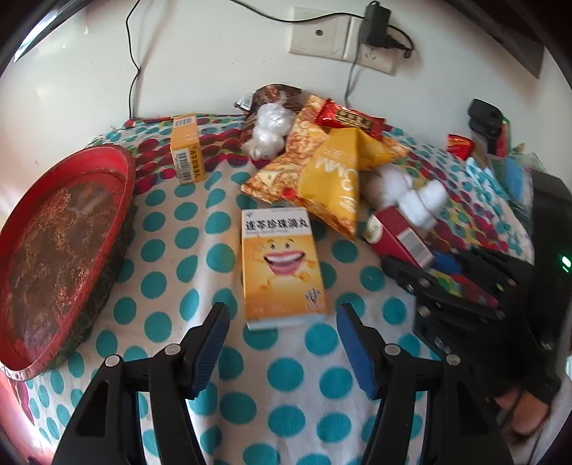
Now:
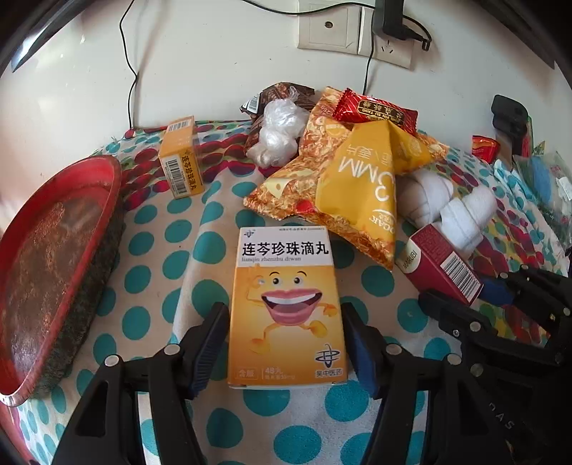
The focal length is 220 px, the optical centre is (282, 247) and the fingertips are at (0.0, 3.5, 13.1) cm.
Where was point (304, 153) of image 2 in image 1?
[290, 150]
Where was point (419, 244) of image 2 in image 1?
[382, 221]
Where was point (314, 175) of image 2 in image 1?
[298, 169]
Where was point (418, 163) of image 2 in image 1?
[380, 161]
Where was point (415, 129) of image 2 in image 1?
[381, 133]
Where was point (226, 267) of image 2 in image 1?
[230, 238]
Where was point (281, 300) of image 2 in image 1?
[277, 259]
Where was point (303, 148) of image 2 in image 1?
[289, 146]
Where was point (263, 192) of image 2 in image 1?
[257, 181]
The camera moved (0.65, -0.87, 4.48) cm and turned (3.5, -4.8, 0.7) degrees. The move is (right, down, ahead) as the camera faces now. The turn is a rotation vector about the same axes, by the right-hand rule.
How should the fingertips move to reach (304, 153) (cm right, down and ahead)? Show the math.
In image 1: (290, 150)
Lens distortion: too large to triangulate
Depth ≈ 16.6 cm
Right of the camera ≈ 1.8 cm
Down from the camera ≈ -7.6 cm
Offset = (right, down, depth) - fingertips = (1.8, -7.6, 16.6) - (0.0, 3.5, 13.1) = (1.8, -11.1, 3.5) cm
Is that point where the fingertips would close? no
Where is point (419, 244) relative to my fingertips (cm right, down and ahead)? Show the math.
In image 1: (382, 221)
Lens distortion: too large to triangulate
Depth ≈ 11.9 cm
Right of the camera ≈ 8.7 cm
Down from the camera ≈ -0.1 cm
Offset = (right, down, depth) - fingertips = (8.7, -0.1, 11.9) - (0.0, 3.5, 13.1) = (8.7, -3.6, -1.2) cm
Is that point where the fingertips would close? no
